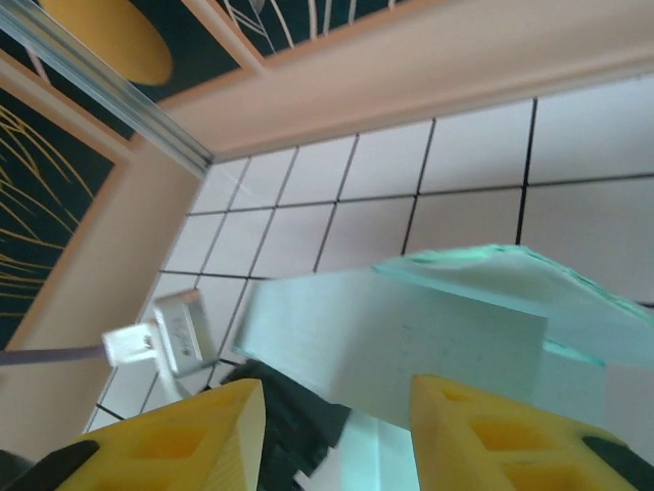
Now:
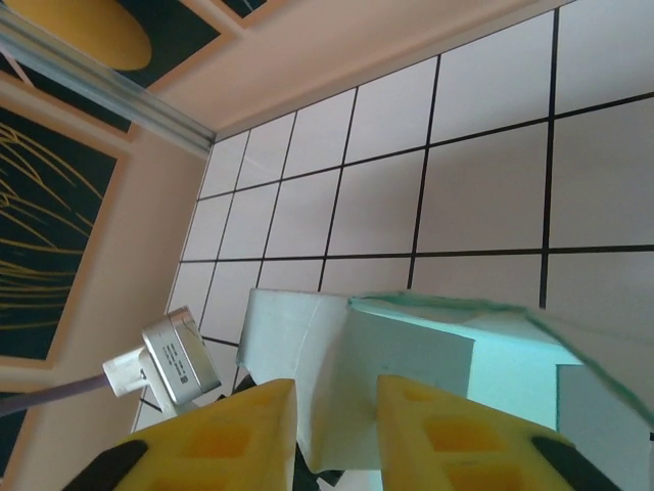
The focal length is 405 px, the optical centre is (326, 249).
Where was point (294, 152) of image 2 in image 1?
[291, 184]
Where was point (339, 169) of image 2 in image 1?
[333, 204]
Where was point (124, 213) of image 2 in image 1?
[112, 216]
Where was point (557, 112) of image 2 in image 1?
[530, 181]
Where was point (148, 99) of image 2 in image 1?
[156, 113]
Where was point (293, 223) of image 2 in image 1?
[283, 247]
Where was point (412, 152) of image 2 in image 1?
[402, 198]
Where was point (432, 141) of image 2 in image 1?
[421, 191]
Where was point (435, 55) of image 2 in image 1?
[430, 118]
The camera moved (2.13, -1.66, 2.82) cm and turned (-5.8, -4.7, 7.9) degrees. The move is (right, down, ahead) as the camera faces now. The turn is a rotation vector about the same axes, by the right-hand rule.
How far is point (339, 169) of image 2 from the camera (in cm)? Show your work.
In image 1: (333, 204)
Lens distortion: small
Corrected for the turn = (333, 204) rotated by (5.8, 4.7, -7.9) degrees = (357, 159)
Shift in x = 357 - 339 = 18 px
Pixels from centre = 357 - 326 = 31 px
Depth = (focal length * move right - pixels from centre * move ahead) / shift = (405 * 2.13 - 31 * 2.82) / 18 = (862.65 - 87.42) / 18 = 775.23 / 18 = 43.1 cm
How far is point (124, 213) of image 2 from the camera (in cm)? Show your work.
In image 1: (112, 216)
Lens distortion: small
Corrected for the turn = (112, 216) rotated by (5.8, 4.7, -7.9) degrees = (146, 203)
Shift in x = 146 - 124 = 22 px
Pixels from centre = 146 - 326 = -180 px
Depth = (focal length * move right - pixels from centre * move ahead) / shift = (405 * 2.13 - (-180) * 2.82) / 22 = (862.65 - (-507.6)) / 22 = 1370.25 / 22 = 62.3 cm
